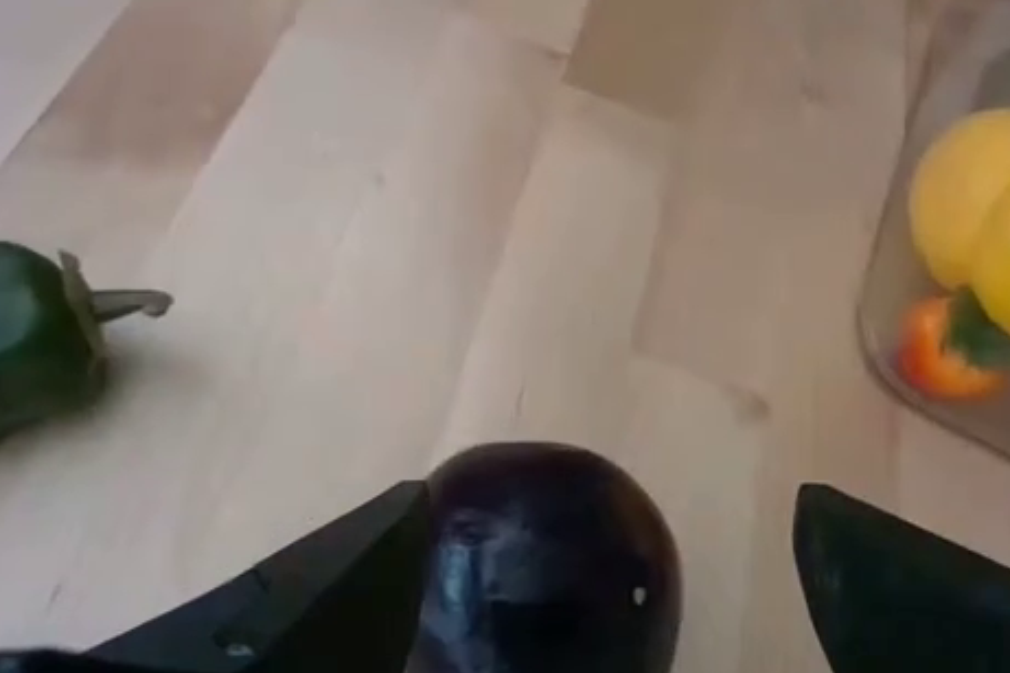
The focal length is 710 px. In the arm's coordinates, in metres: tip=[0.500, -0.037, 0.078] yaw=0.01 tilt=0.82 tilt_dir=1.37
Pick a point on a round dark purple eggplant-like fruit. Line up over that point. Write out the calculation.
Round dark purple eggplant-like fruit: at (546, 592)
Where the gripper would land: (578, 554)
Gap right in the image ≈ -0.006 m
Gap up in the image ≈ -0.008 m
Image right, in the arm's axes = (cos(yaw), sin(yaw)) = (cos(0.01), sin(0.01)) = (1.000, 0.010)
Image up, in the arm's axes = (-sin(yaw), cos(yaw)) = (-0.010, 1.000)
Move = gap right * image right + gap up * image up = -0.006 * (1.000, 0.010) + (-0.008) * (-0.010, 1.000) = (-0.006, -0.008) m
Target = tip + move = (0.500, -0.037) + (-0.006, -0.008) = (0.494, -0.045) m
Length of the move = sqrt((-0.006)^2 + (-0.008)^2) = 0.010 m
Lined up to begin with (within 0.02 m)? 0.010 < 0.02, so yes
